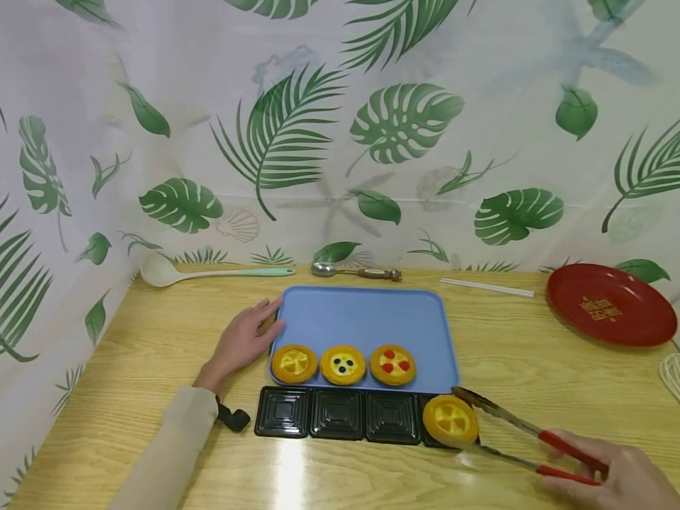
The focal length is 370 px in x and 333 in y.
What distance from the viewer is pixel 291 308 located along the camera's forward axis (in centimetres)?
68.8

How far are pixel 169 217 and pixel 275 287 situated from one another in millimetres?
252

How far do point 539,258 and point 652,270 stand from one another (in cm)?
18.4

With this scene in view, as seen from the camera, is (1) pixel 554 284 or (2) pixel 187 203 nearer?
(2) pixel 187 203

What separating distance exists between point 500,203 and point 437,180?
0.415ft

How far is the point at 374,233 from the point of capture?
0.701 meters

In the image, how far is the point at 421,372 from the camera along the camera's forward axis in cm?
60.3

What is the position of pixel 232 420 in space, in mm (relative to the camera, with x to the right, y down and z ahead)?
(-157, 266, 523)

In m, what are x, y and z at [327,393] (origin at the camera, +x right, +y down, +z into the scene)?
(-0.021, 0.238, 0.569)

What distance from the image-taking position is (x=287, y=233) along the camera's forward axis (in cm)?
70.8

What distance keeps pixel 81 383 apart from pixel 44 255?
29.3cm

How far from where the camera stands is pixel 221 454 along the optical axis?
51.2 cm

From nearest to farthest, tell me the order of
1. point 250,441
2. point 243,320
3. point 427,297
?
1. point 250,441
2. point 243,320
3. point 427,297

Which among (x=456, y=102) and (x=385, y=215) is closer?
(x=456, y=102)

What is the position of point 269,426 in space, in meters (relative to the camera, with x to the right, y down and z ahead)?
(-0.106, 0.283, 0.540)

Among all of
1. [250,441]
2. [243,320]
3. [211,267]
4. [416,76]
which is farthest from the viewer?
[211,267]

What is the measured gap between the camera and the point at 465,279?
0.763m

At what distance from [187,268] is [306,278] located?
0.262 m

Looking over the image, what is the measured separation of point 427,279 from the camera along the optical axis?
0.763 m

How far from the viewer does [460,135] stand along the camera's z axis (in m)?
0.537

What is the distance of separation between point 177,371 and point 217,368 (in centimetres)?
9.2

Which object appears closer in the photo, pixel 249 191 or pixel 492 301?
pixel 249 191

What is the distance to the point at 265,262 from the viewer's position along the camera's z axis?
0.767m
